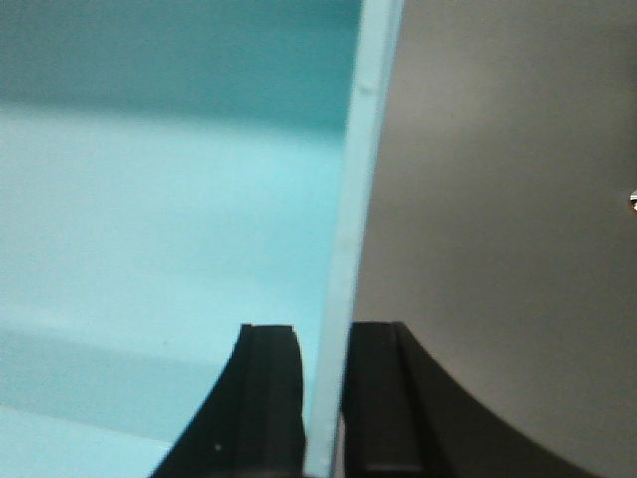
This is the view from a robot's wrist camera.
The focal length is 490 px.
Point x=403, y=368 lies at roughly 96 mm from the camera.
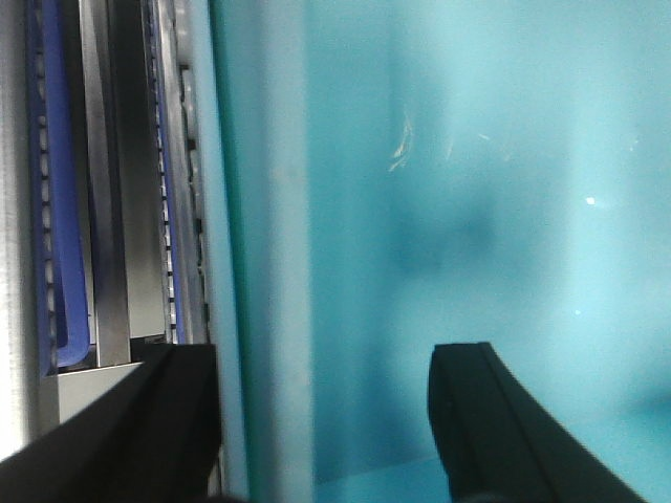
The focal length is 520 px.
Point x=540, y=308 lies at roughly 204 mm from the camera.
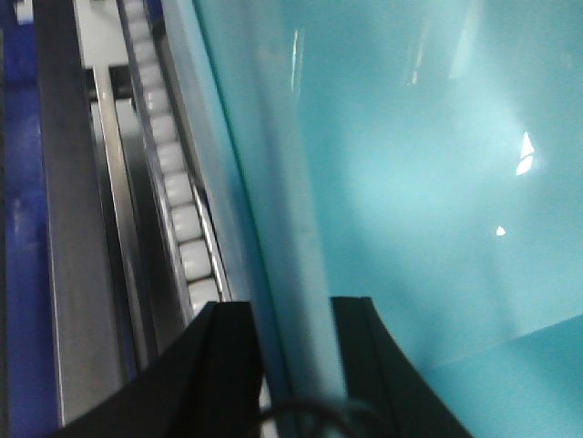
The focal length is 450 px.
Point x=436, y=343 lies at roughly 227 mm from the camera.
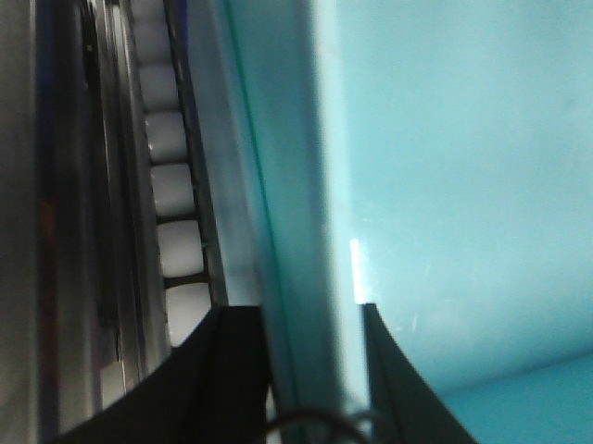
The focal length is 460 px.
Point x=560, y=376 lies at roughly 218 mm from the camera.
